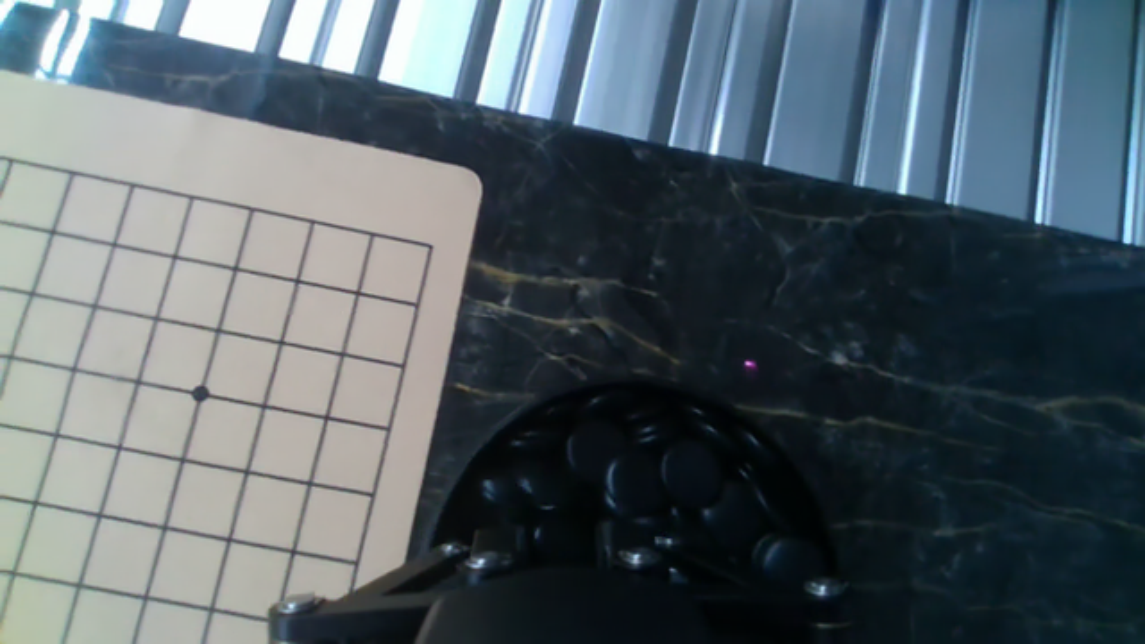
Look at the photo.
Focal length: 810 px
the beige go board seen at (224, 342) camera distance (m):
0.299
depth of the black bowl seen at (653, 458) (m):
0.263
